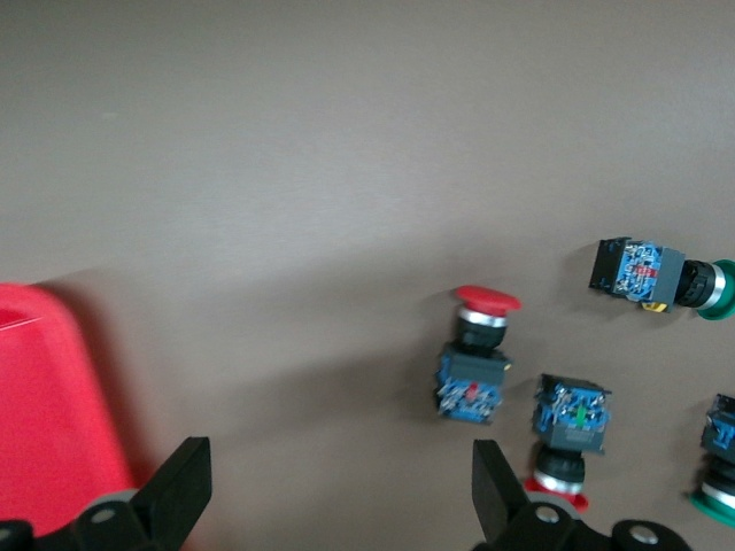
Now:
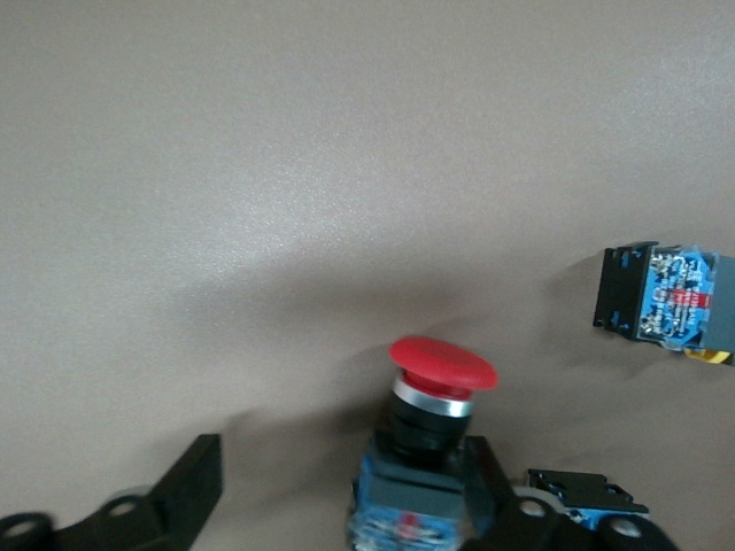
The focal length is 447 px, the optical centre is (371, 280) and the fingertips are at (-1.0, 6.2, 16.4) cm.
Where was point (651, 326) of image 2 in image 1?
[622, 286]
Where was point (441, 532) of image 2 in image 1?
[494, 393]
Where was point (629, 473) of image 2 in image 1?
[606, 379]
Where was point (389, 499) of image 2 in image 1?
[462, 375]
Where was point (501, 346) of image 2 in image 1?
[528, 295]
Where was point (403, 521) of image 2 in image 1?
[471, 388]
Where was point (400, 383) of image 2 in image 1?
[462, 311]
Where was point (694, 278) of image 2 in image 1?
[649, 259]
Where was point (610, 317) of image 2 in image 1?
[599, 281]
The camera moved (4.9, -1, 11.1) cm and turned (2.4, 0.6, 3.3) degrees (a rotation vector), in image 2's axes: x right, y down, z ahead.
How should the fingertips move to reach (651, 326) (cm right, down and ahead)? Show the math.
Match in image 1: (622, 286)
Lens distortion: small
Corrected for the turn = (622, 286) rotated by (-2.4, -0.6, -3.3) degrees = (617, 290)
Shift in y = 290 - 326 = -36 px
Pixels from centre = 290 - 280 = 10 px
Depth = (focal length × move down - pixels from centre × move ahead) / shift = (447 × (-1) - 10 × 11.1) / (-36) = (-447 - 111) / (-36) = -558 / (-36) = 15.5 cm
Right of the camera ≈ 9.9 cm
Down from the camera ≈ 1.6 cm
Offset = (right, down, depth) - fingertips = (9.9, 1.6, 15.5) - (-1.0, 6.2, 16.4) = (10.9, -4.6, -0.9) cm
Between the fingers? no
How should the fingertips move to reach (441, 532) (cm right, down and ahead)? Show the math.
Match in image 1: (494, 393)
Lens distortion: small
Corrected for the turn = (494, 393) rotated by (-2.4, -0.6, -3.3) degrees = (497, 406)
Shift in y = 406 - 532 = -126 px
Pixels from centre = 406 - 280 = 126 px
Depth = (focal length × move down - pixels from centre × move ahead) / shift = (447 × (-1) - 126 × 11.1) / (-126) = (-447 - 1398.6) / (-126) = -1845.6 / (-126) = 14.6 cm
Right of the camera = (x - centre x) × depth / focal length = (441 - 371) × 14.6 / 447 = 2.3 cm
Down from the camera = (y - centre y) × depth / focal length = (532 - 280) × 14.6 / 447 = 8.2 cm
Offset = (right, down, depth) - fingertips = (2.3, 8.2, 14.6) - (-1.0, 6.2, 16.4) = (3.3, 2.0, -1.8) cm
Between the fingers? no
